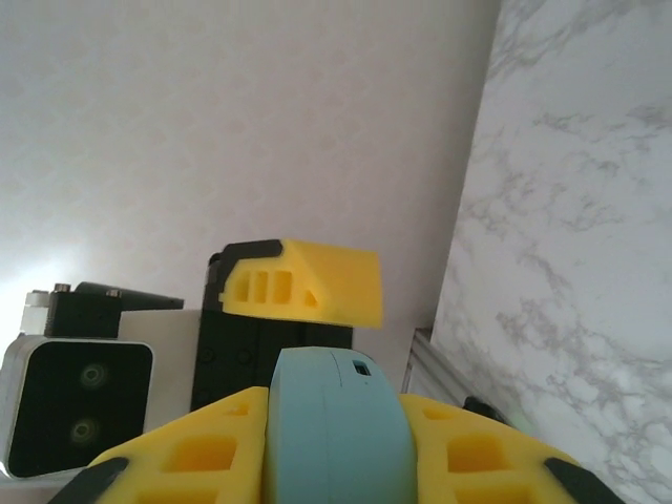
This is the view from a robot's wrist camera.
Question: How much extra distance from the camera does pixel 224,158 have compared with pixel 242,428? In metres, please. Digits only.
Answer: 0.570

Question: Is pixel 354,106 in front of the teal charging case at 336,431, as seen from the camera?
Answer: nope

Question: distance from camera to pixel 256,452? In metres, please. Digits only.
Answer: 0.071

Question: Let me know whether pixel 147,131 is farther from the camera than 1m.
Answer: nope

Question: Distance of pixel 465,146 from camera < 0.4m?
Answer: nope

